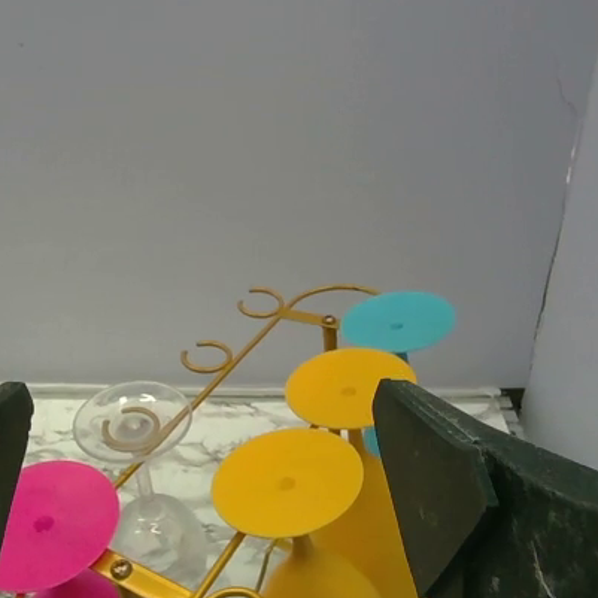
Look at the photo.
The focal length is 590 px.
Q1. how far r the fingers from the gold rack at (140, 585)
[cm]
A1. About 14.7 centimetres straight-line.

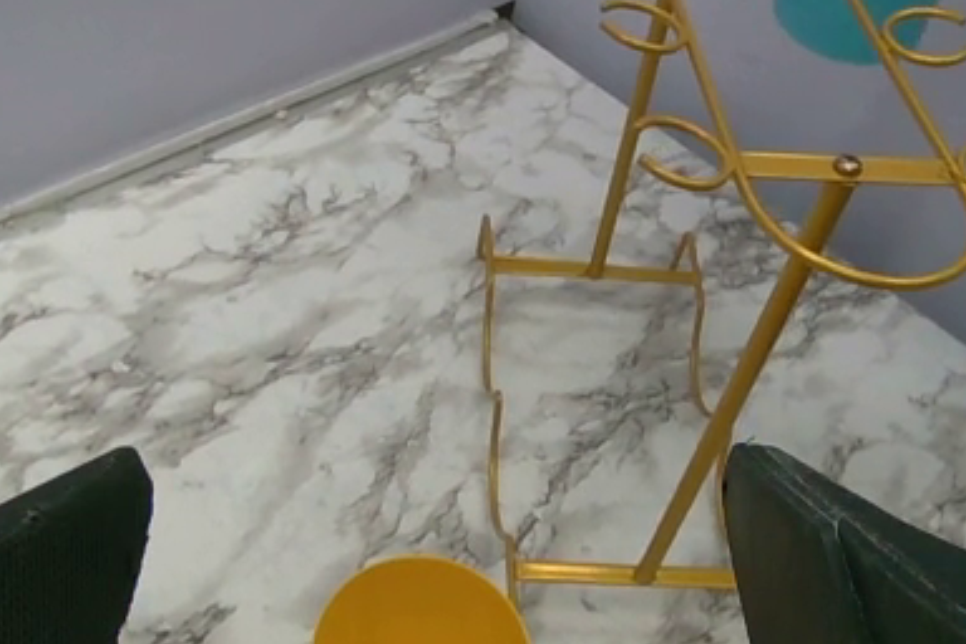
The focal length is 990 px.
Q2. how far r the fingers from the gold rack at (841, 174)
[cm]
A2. About 22.7 centimetres straight-line.

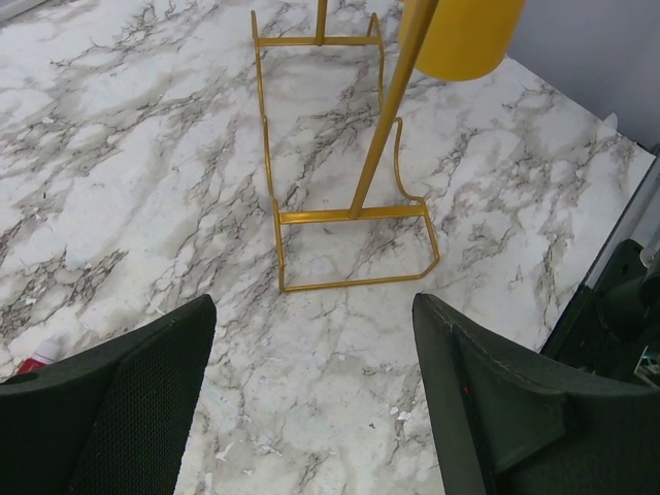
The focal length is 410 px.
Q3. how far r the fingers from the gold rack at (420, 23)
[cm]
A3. About 14.7 centimetres straight-line.

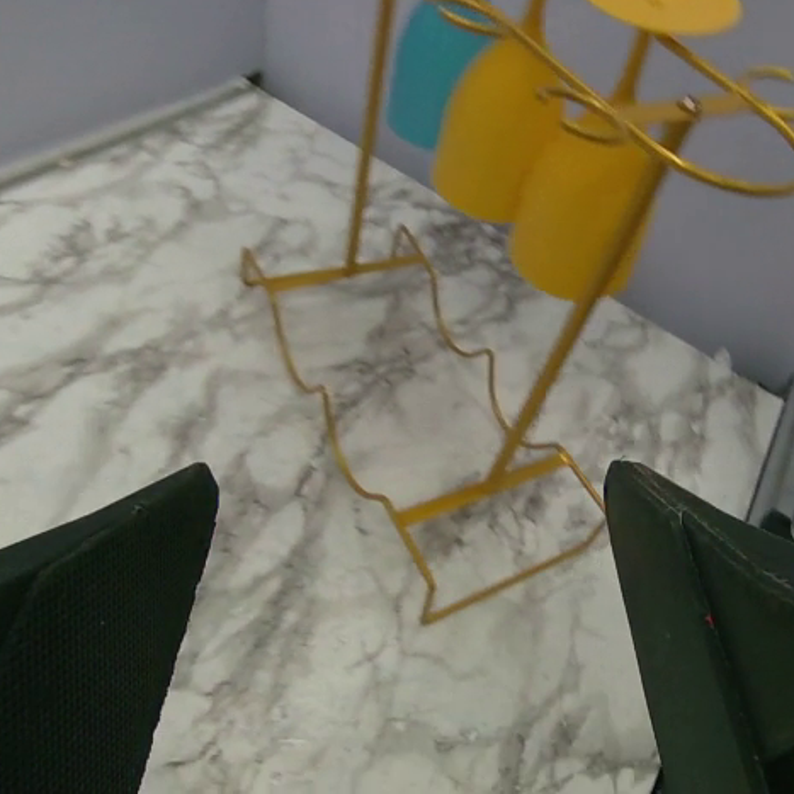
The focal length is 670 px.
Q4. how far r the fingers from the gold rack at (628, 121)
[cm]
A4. About 16.3 centimetres straight-line.

